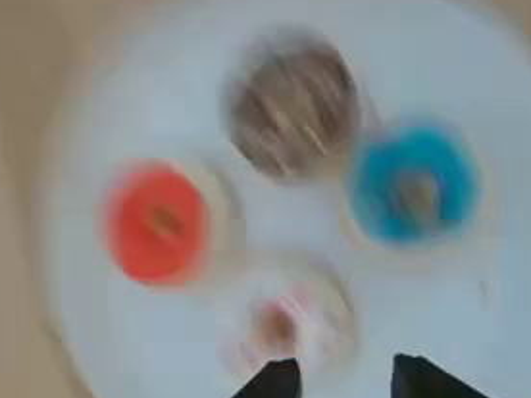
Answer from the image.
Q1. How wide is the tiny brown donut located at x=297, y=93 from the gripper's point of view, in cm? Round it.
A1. 5 centimeters

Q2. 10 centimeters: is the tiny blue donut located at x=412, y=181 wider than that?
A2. no

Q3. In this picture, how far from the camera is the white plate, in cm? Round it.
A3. 21 centimeters

